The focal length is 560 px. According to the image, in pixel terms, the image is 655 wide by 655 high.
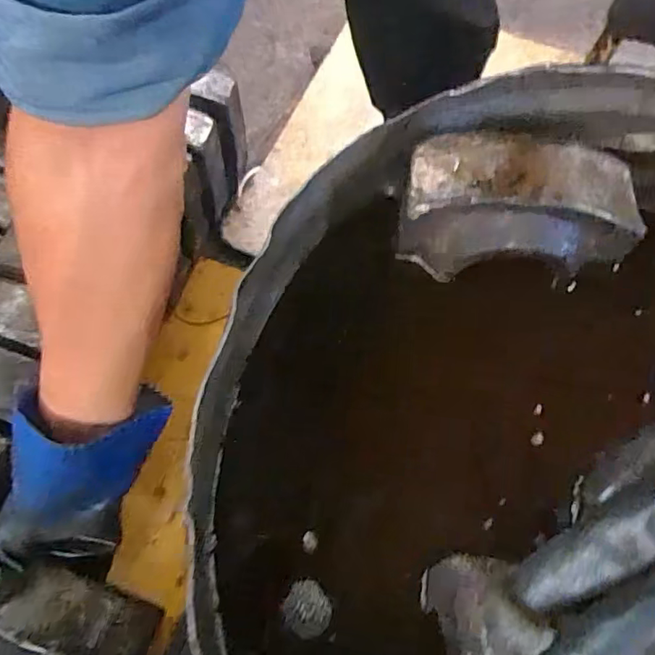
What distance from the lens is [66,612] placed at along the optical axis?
45.7cm

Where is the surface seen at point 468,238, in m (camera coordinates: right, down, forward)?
(0.096, -0.063, 0.380)

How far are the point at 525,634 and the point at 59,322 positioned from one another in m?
0.305

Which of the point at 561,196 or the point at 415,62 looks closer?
the point at 561,196

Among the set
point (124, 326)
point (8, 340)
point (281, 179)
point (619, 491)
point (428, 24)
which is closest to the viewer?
point (619, 491)

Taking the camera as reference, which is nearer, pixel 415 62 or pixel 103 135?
pixel 103 135

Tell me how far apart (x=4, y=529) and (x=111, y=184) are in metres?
0.301

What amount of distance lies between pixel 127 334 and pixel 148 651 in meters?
0.400

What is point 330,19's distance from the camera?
3.535 feet

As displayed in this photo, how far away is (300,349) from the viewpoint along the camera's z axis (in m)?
0.461

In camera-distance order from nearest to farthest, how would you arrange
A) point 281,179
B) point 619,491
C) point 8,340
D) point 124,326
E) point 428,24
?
point 619,491 → point 124,326 → point 8,340 → point 428,24 → point 281,179

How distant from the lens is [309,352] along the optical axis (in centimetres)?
46.4

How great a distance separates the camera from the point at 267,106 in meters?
1.012

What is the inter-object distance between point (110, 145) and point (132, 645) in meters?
0.518

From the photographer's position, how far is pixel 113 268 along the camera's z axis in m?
0.327

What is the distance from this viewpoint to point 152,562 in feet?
2.084

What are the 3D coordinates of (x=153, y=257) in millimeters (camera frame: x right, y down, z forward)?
(-108, -45, 338)

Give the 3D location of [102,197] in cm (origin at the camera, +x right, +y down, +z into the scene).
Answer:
(-12.3, -7.2, 29.7)

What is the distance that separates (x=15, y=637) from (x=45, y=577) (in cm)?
4.3

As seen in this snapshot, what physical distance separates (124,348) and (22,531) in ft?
0.603

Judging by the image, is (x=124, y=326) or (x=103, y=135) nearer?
(x=103, y=135)

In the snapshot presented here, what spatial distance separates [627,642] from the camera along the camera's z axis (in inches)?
9.03

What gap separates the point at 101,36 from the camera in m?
0.217
